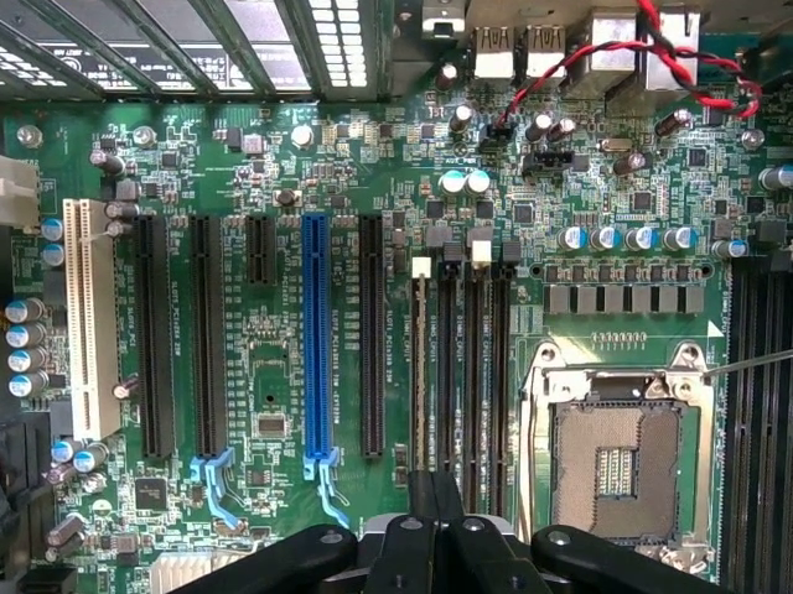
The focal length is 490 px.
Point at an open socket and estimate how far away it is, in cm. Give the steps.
Pixel: (613, 464)
Edges: (519, 441), (711, 443)
Size in the image = √((711 − 519)² + (443 − 441)²) = 192 px
True size ≈ 7.8 cm
Distance from the camera = focal length × true size ÷ size in the image = 490 × 7.8 ÷ 192 = 19.9 cm
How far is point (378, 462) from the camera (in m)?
0.19
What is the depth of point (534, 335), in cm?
18.9
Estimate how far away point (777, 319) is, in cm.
18.6
